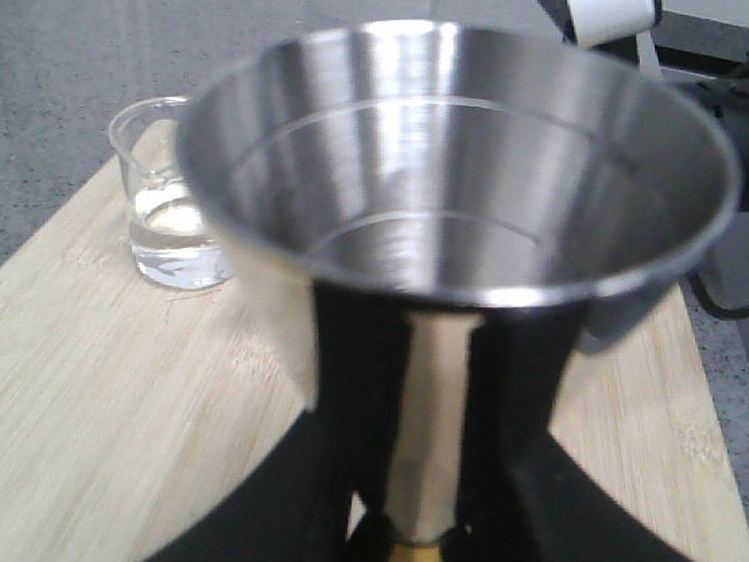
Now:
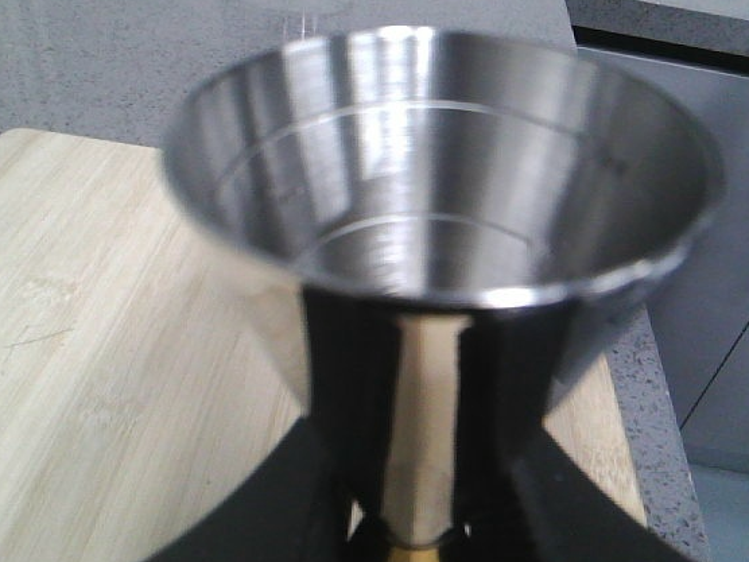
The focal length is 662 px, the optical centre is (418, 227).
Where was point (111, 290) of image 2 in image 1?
hidden
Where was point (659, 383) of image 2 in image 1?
[748, 381]
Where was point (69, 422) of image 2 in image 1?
[226, 369]
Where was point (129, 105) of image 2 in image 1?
hidden
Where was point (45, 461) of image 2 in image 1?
[208, 399]
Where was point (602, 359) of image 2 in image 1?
[696, 352]
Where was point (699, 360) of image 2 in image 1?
out of view
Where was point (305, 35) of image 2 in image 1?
hidden
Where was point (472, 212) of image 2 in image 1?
moved
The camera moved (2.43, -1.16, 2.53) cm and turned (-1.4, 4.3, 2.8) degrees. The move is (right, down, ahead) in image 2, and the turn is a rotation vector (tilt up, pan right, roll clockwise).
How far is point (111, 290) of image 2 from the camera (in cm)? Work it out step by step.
Match in image 1: hidden, so can't triangulate
Depth ≈ 25.1 cm
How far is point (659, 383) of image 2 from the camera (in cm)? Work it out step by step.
Match in image 1: (748, 381)
Lens distortion: small
Without the rotation = (748, 381) rotated by (1.4, -4.3, -2.8) degrees = (693, 345)
Disparity in y = 345 - 383 = -38 px
Pixels from centre = 345 - 227 = 118 px
Depth = (focal length × move down - pixels from centre × move ahead) / disparity = (662 × (-1.16) - 118 × 2.53) / (-38) = (-767.92 - 298.54) / (-38) = -1066.46 / (-38) = 28.1 cm
